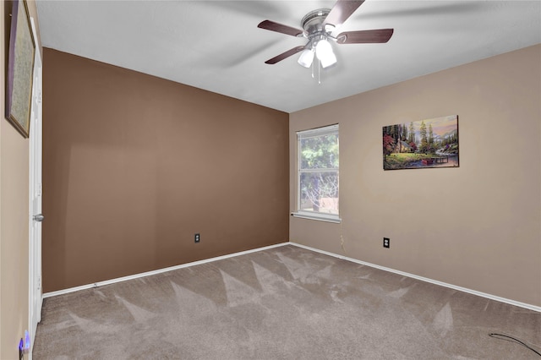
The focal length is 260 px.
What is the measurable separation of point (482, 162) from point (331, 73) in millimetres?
1852

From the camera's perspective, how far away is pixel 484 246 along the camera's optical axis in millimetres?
2689

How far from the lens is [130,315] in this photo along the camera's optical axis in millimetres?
2242

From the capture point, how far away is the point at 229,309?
93.2 inches

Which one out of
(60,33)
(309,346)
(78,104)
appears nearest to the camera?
(309,346)

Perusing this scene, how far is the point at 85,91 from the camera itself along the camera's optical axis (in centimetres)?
278

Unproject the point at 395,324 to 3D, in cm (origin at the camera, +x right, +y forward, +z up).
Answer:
(101, 214, -117)

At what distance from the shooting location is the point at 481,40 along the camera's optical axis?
2.37m

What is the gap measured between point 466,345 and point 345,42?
2.36m

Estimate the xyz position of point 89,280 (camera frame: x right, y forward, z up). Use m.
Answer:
(-1.91, 2.77, -1.06)

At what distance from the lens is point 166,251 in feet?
10.9

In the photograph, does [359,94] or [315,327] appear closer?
[315,327]

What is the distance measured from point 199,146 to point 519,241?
3.68 meters

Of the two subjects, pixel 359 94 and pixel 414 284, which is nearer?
pixel 414 284

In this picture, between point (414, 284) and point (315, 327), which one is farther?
point (414, 284)

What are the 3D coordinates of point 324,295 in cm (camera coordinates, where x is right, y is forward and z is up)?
(55, 268, -117)

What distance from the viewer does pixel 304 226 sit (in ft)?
14.9

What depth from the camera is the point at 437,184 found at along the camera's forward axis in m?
3.02

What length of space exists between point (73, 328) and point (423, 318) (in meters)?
2.83

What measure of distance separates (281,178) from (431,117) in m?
2.46

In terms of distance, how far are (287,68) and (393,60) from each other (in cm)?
111

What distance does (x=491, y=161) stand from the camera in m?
2.65

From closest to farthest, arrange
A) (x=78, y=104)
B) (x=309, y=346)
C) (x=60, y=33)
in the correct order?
(x=309, y=346)
(x=60, y=33)
(x=78, y=104)
